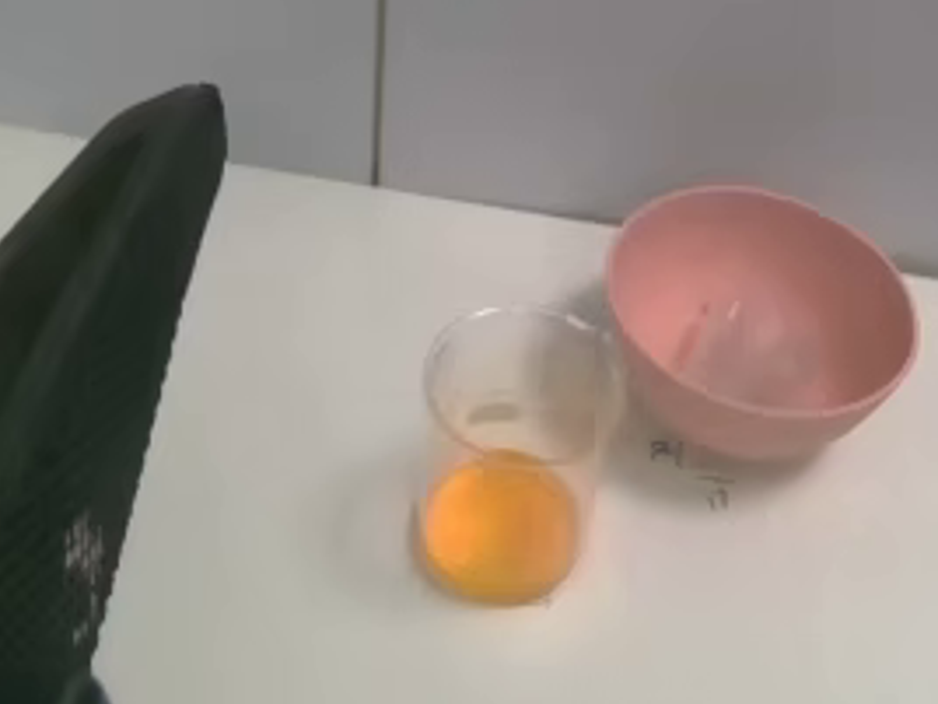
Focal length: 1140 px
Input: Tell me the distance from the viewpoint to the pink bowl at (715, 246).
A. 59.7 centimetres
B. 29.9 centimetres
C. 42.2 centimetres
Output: A
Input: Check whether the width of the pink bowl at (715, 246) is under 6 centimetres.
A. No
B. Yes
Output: A
